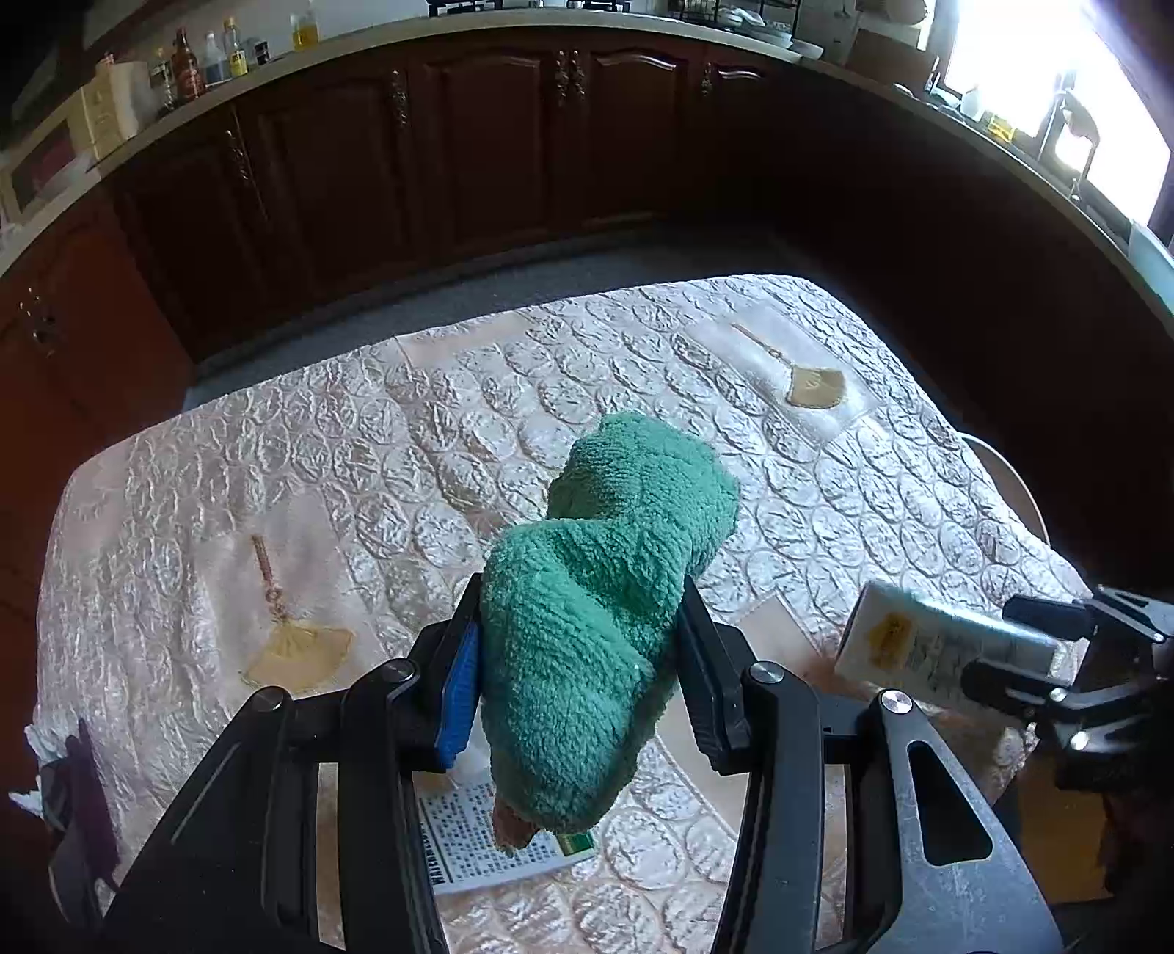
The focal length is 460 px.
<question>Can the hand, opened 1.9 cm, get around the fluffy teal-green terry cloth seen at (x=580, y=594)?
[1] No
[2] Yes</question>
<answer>1</answer>
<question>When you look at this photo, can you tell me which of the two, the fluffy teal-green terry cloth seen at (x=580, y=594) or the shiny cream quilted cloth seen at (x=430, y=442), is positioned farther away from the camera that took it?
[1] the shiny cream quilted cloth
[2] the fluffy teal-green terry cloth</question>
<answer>1</answer>
